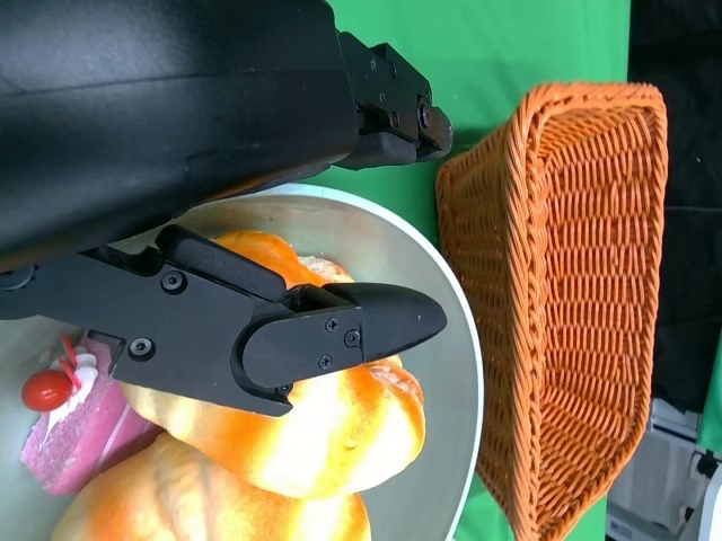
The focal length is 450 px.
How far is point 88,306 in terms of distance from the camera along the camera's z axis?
0.261ft

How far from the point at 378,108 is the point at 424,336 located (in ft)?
0.22

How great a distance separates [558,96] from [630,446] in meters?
0.29

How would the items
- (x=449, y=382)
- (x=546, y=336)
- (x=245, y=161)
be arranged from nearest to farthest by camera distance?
(x=245, y=161) < (x=449, y=382) < (x=546, y=336)

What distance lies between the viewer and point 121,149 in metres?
0.06

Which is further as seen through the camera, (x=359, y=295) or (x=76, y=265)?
(x=359, y=295)

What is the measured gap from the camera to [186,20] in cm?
6.5

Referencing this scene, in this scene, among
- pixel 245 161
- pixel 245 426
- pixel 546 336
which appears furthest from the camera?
pixel 546 336

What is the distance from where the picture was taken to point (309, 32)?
86 millimetres

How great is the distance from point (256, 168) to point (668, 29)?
2.538ft

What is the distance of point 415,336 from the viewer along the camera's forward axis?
12.6 cm

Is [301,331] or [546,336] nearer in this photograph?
[301,331]

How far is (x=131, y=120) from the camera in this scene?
0.198ft

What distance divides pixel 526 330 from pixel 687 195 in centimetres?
61.1

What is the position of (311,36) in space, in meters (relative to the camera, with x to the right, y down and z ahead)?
(-0.011, -0.046, 0.086)

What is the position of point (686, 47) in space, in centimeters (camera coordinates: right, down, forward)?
(44.5, -31.3, 61.2)

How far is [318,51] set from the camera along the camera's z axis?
0.09m

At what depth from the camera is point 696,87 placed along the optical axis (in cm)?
61.9

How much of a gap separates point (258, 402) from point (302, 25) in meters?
0.08

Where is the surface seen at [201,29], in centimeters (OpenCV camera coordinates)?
(-2.5, -3.7, 6.6)

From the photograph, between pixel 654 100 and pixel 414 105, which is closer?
pixel 414 105

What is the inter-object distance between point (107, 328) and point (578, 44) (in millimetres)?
418

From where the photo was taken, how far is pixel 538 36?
0.34 metres
